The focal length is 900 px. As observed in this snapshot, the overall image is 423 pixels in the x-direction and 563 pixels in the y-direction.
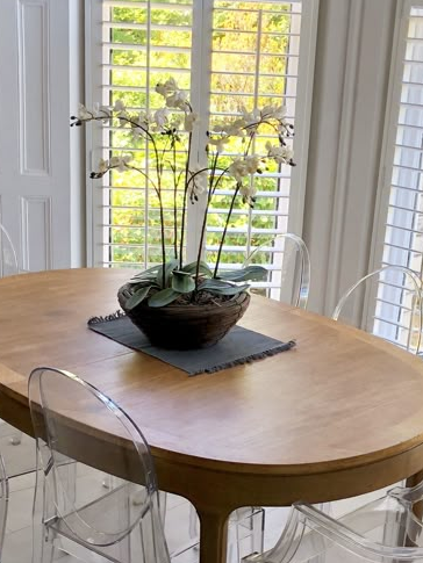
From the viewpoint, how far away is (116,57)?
361 cm

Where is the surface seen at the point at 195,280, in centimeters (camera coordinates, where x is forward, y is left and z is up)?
(212, 4, 0)

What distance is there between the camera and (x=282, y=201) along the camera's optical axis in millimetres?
3658

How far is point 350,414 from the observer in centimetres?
186

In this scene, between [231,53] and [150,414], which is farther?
[231,53]

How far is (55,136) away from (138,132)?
5.66 feet

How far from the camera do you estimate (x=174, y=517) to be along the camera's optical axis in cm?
275

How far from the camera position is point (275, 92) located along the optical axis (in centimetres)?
355

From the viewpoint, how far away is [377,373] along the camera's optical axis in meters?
2.09

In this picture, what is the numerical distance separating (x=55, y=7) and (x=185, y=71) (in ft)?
1.79

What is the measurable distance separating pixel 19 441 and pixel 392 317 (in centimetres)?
164

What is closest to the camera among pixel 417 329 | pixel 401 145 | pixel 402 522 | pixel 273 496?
pixel 273 496

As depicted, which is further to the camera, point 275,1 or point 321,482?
point 275,1

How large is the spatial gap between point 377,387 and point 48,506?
771mm

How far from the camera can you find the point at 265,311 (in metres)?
2.53

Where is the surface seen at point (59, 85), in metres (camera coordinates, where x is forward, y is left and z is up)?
(3.59, 0.59, 0.76)

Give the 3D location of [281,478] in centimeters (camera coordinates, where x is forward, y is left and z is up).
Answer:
(163, -13, -36)

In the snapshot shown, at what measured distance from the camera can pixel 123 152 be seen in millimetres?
3654

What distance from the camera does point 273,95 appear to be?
355 cm

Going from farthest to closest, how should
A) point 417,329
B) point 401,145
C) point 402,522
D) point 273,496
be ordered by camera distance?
point 401,145, point 417,329, point 402,522, point 273,496

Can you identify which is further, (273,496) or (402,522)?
(402,522)

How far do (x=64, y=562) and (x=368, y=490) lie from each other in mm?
1145

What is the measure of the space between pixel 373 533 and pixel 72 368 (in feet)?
2.54
